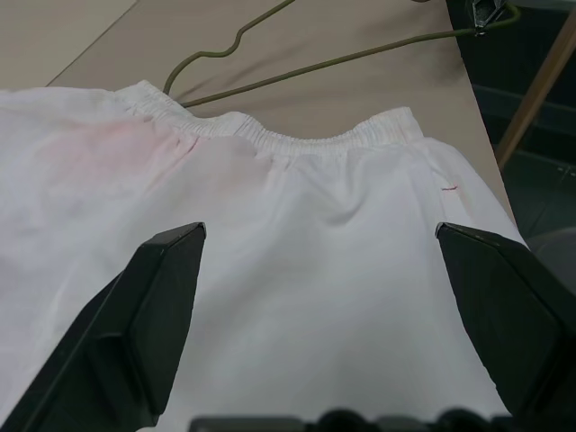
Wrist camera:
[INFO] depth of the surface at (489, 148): 26.4 centimetres
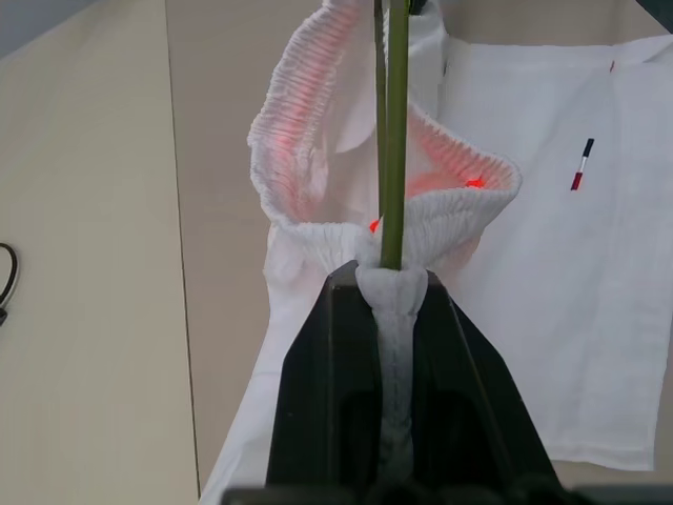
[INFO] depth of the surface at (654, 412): 19.9 centimetres
